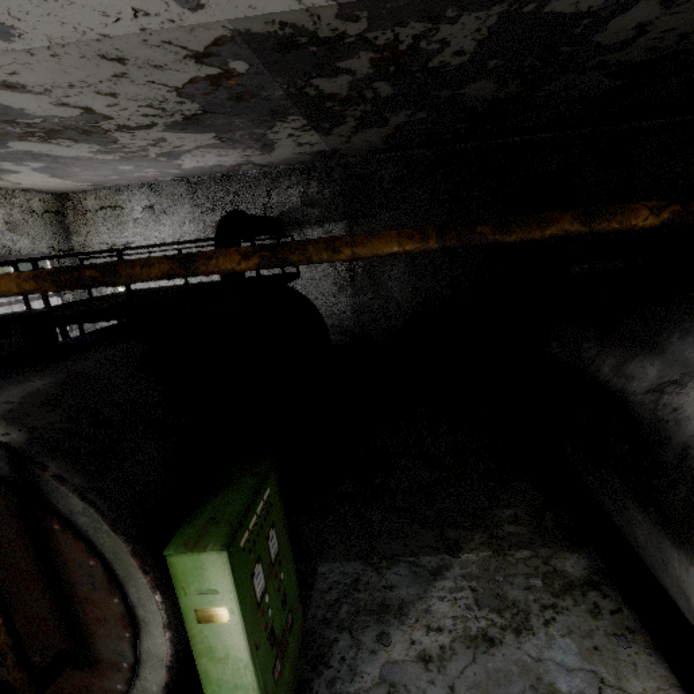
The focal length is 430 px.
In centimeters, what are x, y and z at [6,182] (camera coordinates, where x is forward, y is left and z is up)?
(1211, 884, 430)

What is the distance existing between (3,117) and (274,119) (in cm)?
422

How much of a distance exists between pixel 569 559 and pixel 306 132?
9566 mm

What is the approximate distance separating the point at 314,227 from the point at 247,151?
3374 millimetres

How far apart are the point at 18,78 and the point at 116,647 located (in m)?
6.56

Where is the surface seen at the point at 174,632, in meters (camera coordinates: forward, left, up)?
(3.55, 1.36, -2.29)

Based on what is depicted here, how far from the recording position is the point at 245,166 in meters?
13.1

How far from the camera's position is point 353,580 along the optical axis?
5947 mm

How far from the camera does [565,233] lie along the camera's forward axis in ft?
6.69

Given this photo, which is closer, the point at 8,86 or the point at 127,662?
the point at 127,662

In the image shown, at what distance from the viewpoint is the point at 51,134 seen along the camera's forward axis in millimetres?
8221

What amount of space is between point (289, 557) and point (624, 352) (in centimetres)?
429

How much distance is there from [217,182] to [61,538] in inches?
498

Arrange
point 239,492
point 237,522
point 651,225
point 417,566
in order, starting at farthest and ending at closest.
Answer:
point 417,566
point 239,492
point 237,522
point 651,225

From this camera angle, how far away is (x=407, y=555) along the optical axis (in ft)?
20.4

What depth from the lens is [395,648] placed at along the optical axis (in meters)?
4.85

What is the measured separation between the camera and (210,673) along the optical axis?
11.8 feet

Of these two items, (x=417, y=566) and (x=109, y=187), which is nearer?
(x=417, y=566)

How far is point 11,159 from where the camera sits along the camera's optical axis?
978 centimetres

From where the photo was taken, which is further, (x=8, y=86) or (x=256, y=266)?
(x=8, y=86)

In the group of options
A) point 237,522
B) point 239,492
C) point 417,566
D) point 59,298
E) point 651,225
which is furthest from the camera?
point 59,298

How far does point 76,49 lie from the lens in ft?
16.8

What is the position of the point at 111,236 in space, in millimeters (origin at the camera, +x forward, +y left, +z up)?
(14783, 7588, 3598)
